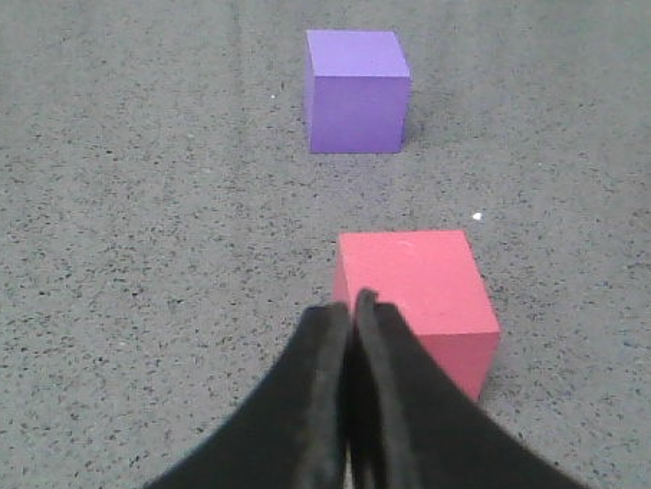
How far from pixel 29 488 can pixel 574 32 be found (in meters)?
0.557

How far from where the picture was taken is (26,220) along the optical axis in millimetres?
405

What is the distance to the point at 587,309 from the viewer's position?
380mm

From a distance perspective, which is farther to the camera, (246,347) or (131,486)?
(246,347)

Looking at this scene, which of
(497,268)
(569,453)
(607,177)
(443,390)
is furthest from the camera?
(607,177)

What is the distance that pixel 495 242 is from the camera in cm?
41.4

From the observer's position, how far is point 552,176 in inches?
18.29

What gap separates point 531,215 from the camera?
0.434 metres

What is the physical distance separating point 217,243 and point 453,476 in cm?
33.9

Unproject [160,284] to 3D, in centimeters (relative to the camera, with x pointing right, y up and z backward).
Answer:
(-8.6, -2.0, -37.6)

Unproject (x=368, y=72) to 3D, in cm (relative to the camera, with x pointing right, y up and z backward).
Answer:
(2.7, 10.7, -43.1)

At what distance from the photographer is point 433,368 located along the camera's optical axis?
0.314ft

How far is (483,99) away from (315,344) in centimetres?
46.2

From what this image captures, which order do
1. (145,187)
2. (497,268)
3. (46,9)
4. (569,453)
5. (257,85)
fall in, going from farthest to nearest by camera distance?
(46,9) → (257,85) → (145,187) → (497,268) → (569,453)

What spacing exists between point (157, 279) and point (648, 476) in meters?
0.252

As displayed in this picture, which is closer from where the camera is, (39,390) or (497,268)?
(39,390)

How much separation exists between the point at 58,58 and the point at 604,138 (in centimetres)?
41.1

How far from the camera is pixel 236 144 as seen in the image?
468mm

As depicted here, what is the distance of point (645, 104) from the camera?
54.0cm

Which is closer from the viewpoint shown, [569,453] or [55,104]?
[569,453]

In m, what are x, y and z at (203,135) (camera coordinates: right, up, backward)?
(-0.082, 0.073, -0.474)

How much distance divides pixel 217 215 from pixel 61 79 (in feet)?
0.626

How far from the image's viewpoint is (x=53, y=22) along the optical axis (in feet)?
1.889
